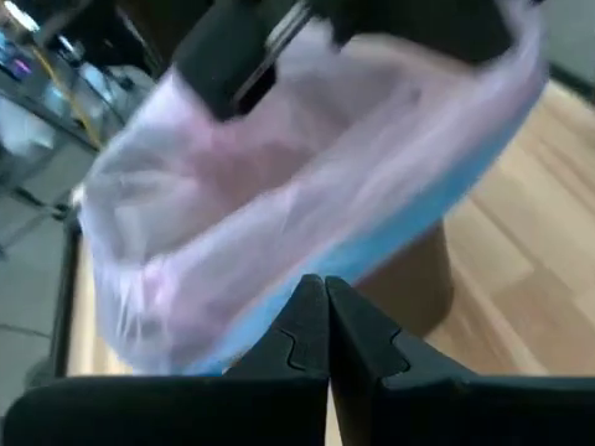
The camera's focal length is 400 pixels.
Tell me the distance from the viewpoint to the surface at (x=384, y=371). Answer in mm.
approx. 60 mm
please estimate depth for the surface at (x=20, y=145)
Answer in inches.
approx. 97.7 in
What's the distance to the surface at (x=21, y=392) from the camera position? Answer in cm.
approx. 200.4 cm
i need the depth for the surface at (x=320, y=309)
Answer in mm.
approx. 83 mm
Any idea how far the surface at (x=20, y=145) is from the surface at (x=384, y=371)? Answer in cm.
approx. 302.8 cm
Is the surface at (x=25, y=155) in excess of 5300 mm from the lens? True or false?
false
